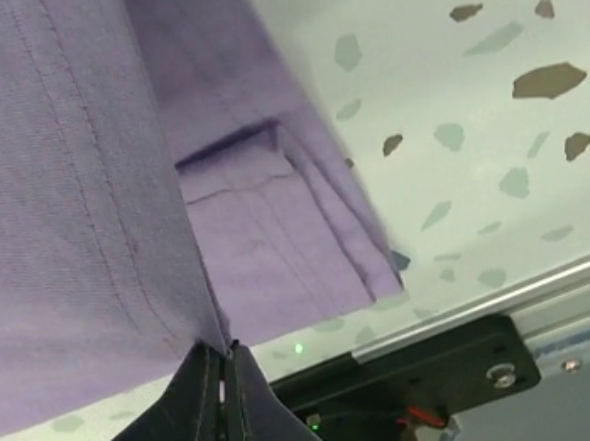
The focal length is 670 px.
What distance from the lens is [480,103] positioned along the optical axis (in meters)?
0.204

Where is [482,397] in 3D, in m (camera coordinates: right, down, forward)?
(0.096, 0.091, 0.345)

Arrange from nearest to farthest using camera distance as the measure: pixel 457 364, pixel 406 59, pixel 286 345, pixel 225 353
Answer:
pixel 225 353 → pixel 406 59 → pixel 286 345 → pixel 457 364

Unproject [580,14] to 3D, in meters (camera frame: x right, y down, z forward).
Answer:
(0.075, -0.054, 0.188)

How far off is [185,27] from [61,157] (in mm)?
44

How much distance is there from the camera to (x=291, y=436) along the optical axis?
88 millimetres

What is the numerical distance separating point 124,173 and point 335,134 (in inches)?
2.80

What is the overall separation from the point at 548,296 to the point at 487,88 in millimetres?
132

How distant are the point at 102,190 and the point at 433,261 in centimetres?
14.4

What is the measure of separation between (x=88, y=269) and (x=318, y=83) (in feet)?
0.268

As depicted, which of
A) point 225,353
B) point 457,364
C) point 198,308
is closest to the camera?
point 225,353

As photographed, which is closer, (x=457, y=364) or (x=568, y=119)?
(x=568, y=119)

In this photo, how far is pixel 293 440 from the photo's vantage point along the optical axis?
0.287 feet

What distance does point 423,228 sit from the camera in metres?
0.245

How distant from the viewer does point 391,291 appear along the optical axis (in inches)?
10.71

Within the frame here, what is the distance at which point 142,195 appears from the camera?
0.518ft

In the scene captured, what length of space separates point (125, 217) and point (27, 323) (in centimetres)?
6.5

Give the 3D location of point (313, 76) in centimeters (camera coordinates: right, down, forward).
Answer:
(0.5, -3.9, 18.5)

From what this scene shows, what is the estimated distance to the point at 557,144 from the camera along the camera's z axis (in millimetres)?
225

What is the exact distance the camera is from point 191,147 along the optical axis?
0.637 ft

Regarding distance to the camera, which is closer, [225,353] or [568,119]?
[225,353]

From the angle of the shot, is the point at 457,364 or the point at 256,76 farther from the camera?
the point at 457,364

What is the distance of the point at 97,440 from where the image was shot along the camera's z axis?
331 mm
